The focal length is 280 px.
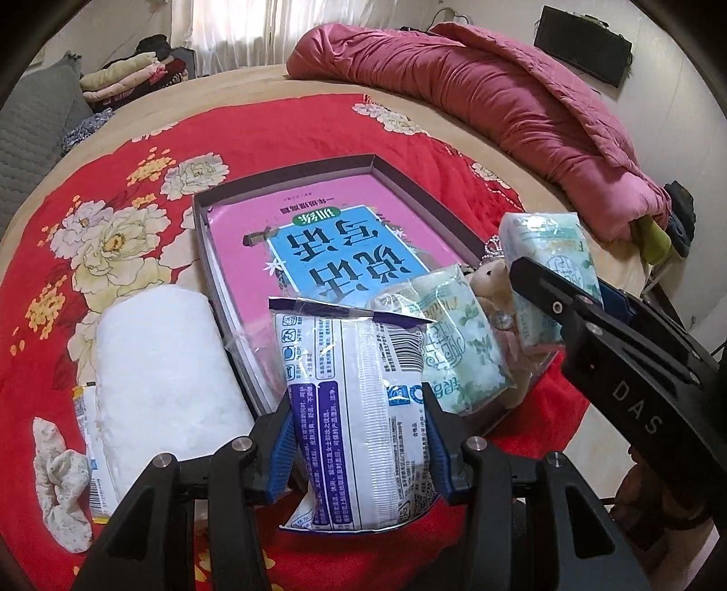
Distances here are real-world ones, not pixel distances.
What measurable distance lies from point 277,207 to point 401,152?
0.809ft

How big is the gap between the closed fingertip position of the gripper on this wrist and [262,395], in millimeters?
69

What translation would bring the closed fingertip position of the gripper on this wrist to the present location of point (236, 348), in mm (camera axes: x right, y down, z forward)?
(-76, -16, 29)

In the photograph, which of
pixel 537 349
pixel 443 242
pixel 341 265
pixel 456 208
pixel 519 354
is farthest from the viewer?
pixel 456 208

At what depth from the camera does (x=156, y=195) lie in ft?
0.93

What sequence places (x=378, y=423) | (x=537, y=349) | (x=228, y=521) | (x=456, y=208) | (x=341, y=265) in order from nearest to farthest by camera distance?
(x=228, y=521) → (x=378, y=423) → (x=537, y=349) → (x=341, y=265) → (x=456, y=208)

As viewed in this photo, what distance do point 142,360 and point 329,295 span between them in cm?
14.3

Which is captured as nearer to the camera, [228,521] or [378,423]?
[228,521]

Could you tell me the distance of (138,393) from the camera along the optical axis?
91mm

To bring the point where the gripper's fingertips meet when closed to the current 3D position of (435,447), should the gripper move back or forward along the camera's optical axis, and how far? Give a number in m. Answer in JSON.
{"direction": "back", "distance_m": 0.046}

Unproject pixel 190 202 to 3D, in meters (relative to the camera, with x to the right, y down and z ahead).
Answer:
(-0.206, -0.139, 0.272)

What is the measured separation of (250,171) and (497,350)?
0.36 m

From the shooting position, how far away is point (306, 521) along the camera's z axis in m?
0.08

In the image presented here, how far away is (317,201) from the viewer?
10.94 inches

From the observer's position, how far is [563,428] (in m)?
0.17

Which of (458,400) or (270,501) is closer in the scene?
(270,501)

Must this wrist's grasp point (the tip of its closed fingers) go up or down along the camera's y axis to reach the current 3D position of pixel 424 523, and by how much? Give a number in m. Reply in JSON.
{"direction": "down", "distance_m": 0.083}

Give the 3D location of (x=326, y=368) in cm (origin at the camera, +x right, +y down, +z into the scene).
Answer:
(-1.3, 1.9, 10.2)

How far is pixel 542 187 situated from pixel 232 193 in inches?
21.57

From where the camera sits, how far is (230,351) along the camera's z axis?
150 millimetres

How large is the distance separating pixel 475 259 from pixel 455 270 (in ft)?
0.40

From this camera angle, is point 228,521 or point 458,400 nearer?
point 228,521

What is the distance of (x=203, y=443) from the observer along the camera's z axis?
0.293ft

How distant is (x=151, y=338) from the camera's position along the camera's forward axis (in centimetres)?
10.8

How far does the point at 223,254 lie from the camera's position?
222 mm

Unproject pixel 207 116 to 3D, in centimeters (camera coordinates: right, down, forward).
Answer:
(-32.8, -43.0, 41.3)

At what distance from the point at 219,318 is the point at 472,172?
423 mm
